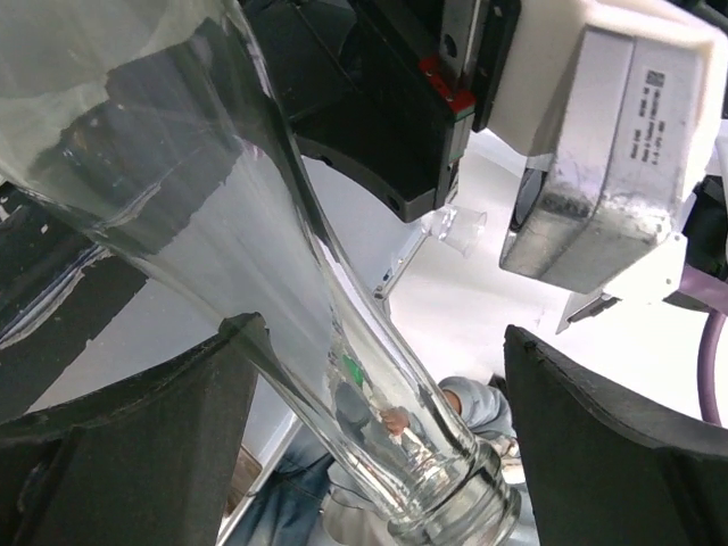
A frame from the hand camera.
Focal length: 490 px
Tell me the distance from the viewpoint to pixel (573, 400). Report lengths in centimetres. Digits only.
8.7
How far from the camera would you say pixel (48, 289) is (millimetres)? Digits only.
309
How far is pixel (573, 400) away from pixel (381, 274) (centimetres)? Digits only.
71.0
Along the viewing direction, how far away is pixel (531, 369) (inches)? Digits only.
4.5
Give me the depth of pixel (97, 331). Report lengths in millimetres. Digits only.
352
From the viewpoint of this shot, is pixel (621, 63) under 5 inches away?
Yes
